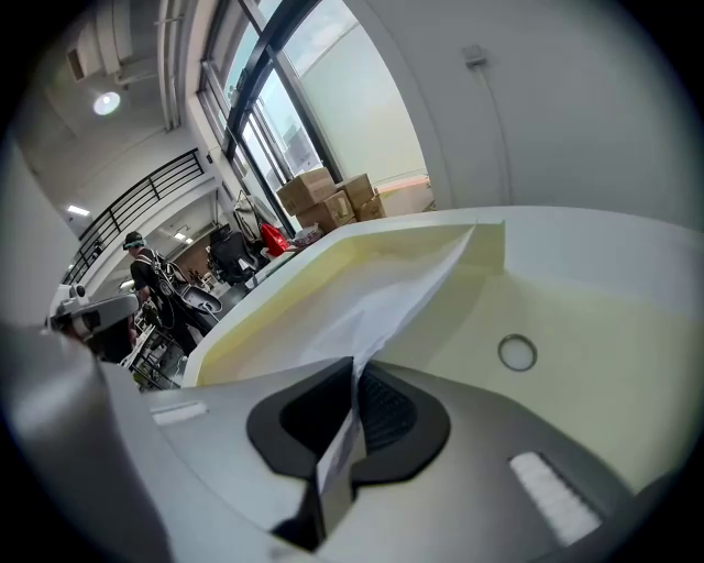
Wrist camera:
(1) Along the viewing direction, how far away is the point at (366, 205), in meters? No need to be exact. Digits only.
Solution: 1.06
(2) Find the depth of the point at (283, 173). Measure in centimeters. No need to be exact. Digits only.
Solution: 187
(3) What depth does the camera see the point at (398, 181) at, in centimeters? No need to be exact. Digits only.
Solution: 116
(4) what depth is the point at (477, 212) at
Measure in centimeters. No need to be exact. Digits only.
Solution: 26
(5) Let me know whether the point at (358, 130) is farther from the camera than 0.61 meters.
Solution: Yep
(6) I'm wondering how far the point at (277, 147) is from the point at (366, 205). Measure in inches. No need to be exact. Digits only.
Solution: 64
